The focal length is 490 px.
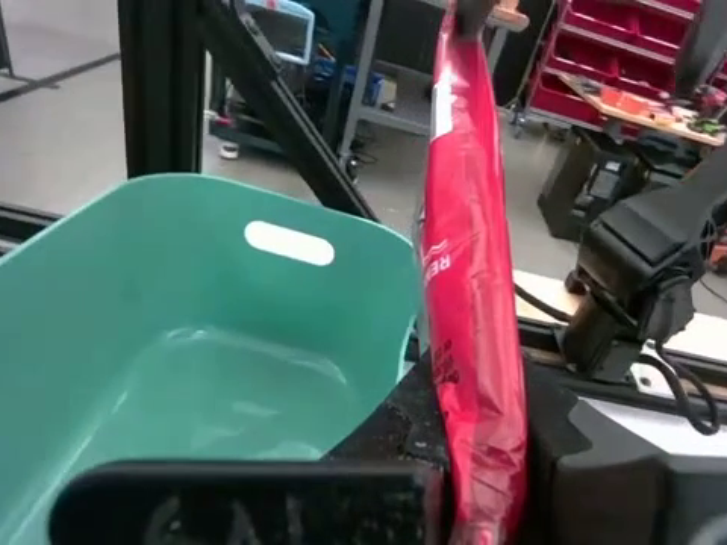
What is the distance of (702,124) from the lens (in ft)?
8.175

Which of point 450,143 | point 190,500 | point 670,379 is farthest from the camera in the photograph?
point 670,379

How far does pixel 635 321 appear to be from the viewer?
1.162ft

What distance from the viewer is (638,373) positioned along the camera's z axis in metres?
0.408

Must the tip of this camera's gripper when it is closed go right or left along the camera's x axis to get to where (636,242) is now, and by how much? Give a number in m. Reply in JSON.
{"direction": "right", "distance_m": 0.179}

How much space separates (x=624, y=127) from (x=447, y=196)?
117.60 inches

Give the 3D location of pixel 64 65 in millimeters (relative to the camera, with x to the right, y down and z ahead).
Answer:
(-1632, -1136, 2839)

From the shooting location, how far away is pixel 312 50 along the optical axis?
2.142 m

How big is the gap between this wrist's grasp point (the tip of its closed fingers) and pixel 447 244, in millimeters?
35

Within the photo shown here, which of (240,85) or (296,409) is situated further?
(296,409)

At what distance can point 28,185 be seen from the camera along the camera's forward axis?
1.947 metres

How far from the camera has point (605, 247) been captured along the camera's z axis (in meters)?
0.354

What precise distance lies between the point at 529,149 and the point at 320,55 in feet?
6.728

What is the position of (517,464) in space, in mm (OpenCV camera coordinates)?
(20, 25, 62)

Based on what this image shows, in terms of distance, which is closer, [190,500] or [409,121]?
[190,500]

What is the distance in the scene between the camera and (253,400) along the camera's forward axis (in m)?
0.326

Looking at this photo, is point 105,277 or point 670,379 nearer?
point 105,277

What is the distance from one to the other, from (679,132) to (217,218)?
2708 mm

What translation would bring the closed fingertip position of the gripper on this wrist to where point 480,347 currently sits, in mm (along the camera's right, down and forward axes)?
(-4, -8, -35)

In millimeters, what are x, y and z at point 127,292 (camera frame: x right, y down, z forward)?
(-140, 12, 306)

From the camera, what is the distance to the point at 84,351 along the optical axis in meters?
0.279

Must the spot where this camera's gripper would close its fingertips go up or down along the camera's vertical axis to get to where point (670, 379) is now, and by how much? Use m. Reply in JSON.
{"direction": "down", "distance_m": 0.067}

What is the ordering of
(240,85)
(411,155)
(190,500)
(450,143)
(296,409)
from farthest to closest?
(411,155) > (296,409) > (240,85) > (450,143) > (190,500)

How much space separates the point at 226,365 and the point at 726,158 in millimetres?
390

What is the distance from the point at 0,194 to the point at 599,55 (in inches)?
142.53

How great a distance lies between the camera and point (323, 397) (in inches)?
13.27

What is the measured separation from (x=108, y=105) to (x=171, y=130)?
9.099 ft
